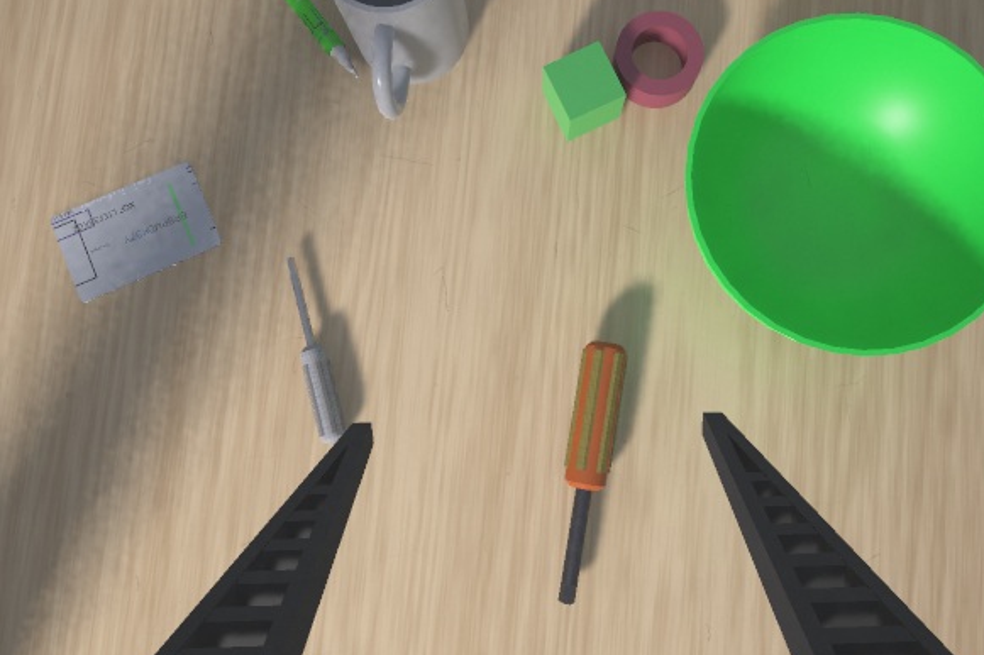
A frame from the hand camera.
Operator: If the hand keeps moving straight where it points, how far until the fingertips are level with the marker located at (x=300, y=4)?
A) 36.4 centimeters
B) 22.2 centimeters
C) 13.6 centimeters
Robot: A
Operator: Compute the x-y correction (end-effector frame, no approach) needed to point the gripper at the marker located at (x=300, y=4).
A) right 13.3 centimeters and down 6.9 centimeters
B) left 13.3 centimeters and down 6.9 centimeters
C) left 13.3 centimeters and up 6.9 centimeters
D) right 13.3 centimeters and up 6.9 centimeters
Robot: C
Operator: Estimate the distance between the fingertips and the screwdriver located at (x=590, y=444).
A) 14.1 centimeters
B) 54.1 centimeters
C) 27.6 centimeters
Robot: C
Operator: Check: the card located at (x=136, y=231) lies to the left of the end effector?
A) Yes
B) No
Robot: A
